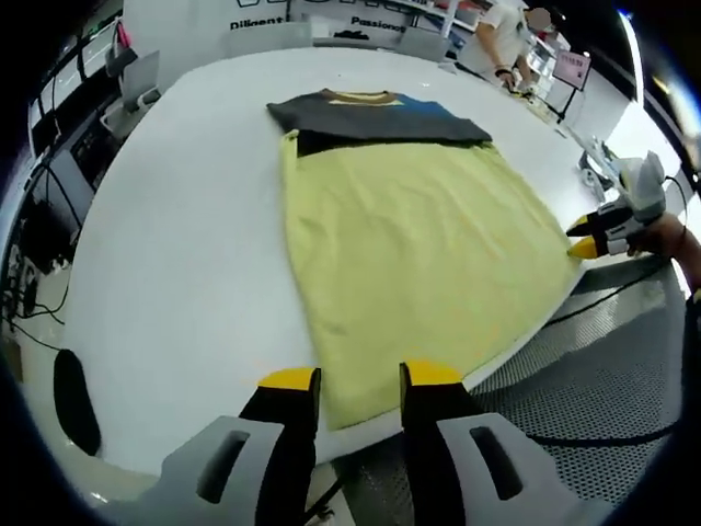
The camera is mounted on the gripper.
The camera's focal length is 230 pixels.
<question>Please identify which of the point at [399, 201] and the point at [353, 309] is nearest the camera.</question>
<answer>the point at [353, 309]</answer>
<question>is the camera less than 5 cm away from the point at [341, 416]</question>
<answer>no</answer>
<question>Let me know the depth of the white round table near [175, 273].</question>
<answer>14.0 cm</answer>
